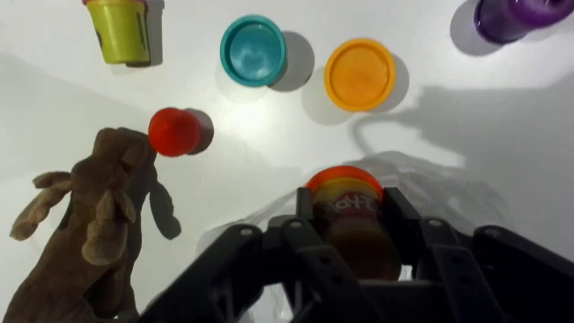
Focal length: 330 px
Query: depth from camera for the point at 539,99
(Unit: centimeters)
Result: 27.0 centimeters
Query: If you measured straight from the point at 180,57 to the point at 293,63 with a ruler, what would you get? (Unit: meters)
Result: 0.107 meters
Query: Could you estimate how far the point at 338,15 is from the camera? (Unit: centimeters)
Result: 28.4 centimeters
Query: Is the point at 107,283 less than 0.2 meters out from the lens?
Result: No
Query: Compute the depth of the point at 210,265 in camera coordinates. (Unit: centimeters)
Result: 10.0 centimeters
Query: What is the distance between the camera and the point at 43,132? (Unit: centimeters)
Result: 34.6 centimeters
